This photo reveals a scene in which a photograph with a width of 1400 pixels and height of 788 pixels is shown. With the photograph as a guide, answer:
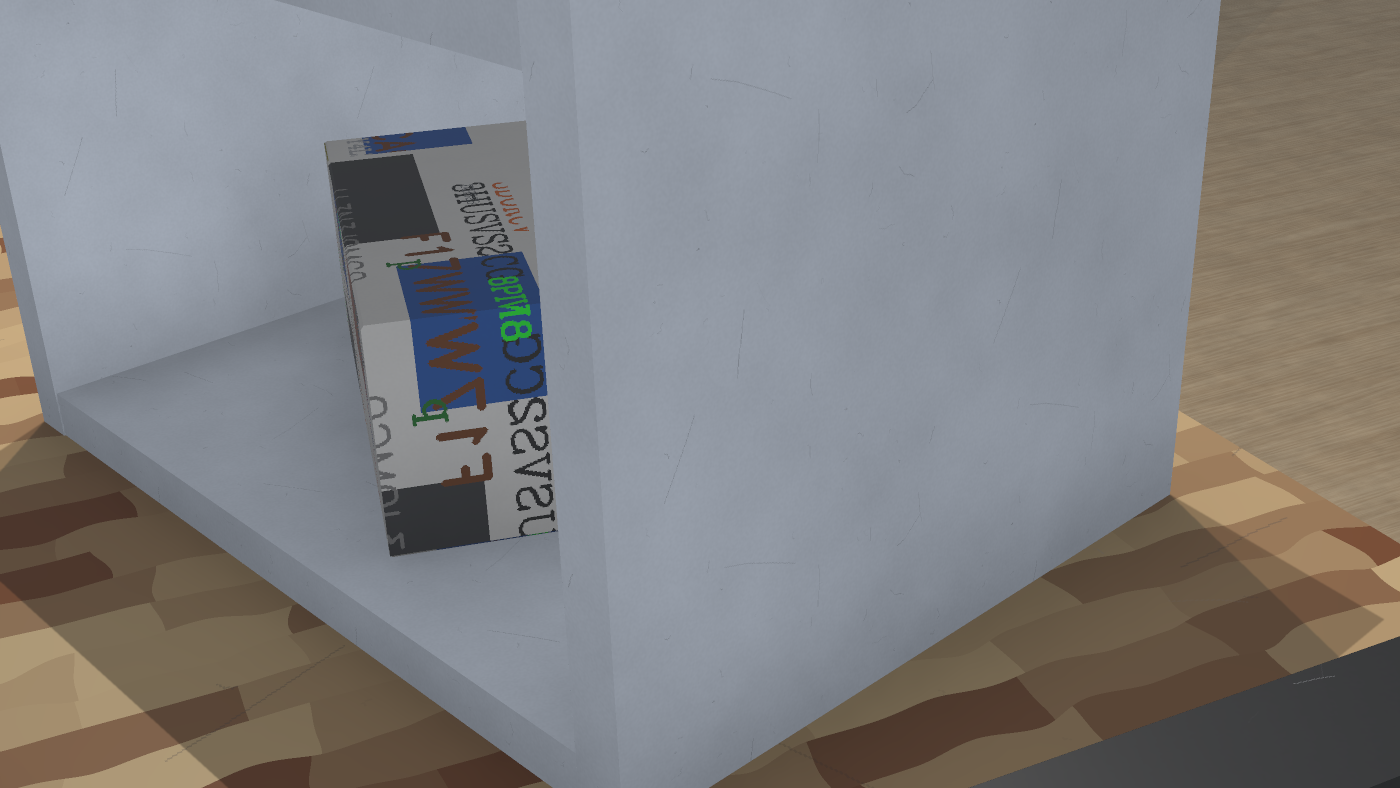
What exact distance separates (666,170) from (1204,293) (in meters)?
2.550

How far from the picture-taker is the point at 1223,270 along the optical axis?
2.805m

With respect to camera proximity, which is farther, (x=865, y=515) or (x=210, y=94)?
(x=210, y=94)

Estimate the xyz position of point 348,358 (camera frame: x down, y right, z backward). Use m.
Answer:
(-0.011, -0.112, -0.546)

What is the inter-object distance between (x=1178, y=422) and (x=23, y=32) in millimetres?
358

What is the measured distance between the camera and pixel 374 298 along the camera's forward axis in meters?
0.422

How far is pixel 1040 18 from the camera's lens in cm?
37.0

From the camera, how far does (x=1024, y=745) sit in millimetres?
382

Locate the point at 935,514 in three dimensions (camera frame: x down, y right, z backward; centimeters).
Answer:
(2.8, 5.5, -40.1)

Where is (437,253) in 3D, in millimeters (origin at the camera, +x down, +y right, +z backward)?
(-37, -69, -448)

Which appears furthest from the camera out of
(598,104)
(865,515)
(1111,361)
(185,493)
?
(185,493)

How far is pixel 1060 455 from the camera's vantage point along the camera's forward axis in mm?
432

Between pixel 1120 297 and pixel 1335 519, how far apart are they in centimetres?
9.6

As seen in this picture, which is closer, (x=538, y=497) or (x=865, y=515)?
(x=865, y=515)

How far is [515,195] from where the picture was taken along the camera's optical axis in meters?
0.487

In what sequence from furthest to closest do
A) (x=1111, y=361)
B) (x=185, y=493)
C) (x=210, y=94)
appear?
(x=210, y=94) > (x=185, y=493) > (x=1111, y=361)

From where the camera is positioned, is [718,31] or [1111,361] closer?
[718,31]

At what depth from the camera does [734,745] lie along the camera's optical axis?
1.227ft

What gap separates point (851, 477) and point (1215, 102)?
3496 mm

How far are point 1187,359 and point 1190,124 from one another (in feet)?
7.087

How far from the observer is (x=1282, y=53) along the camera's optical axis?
156.32 inches

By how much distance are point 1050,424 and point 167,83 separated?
288 mm

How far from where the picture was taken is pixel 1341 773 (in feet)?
0.620
